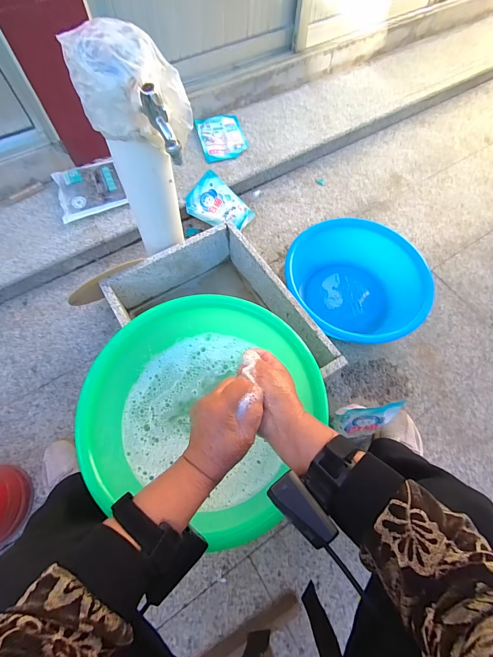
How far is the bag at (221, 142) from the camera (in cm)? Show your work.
Opposite edges: (215, 116), (229, 160)
Actual size ≈ 16.1 cm
Apparent size = sqrt((229 - 215)^2 + (160 - 116)^2) = 46 px
Focal length ≈ 310 px
Depth = focal length * actual size / apparent size = 310 * 16.1 / 46 = 108.5 cm
